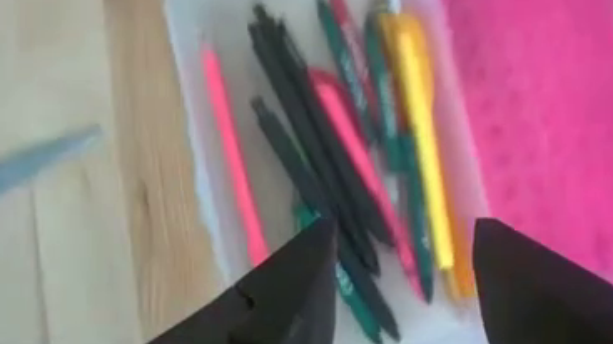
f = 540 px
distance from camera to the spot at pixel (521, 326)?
approx. 0.08 meters
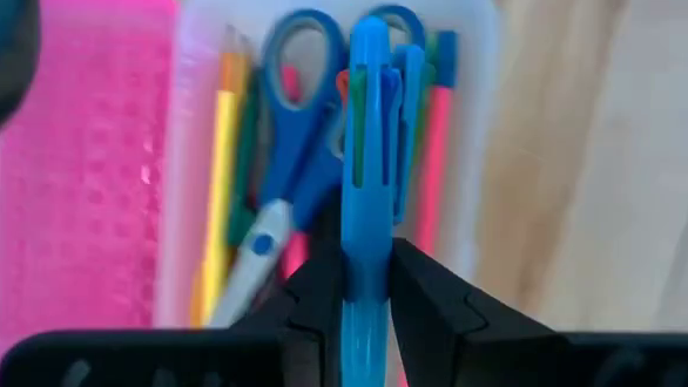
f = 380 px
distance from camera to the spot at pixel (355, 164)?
approx. 0.09 meters
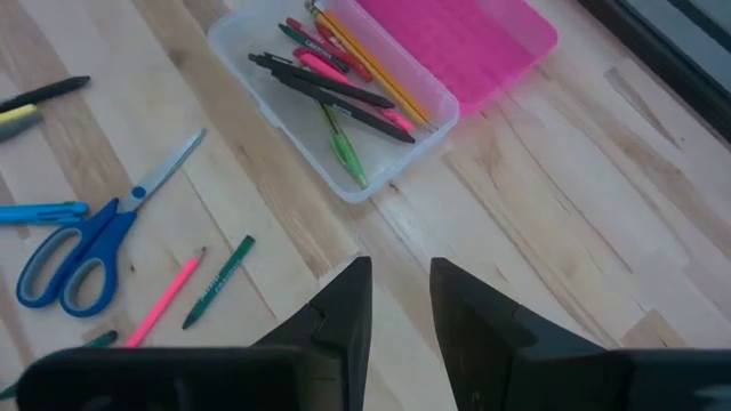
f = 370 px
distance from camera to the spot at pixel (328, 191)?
approx. 0.33 meters
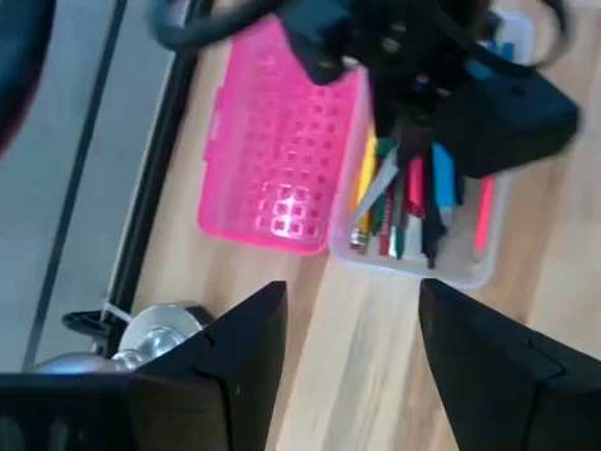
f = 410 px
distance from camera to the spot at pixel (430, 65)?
approx. 0.20 meters
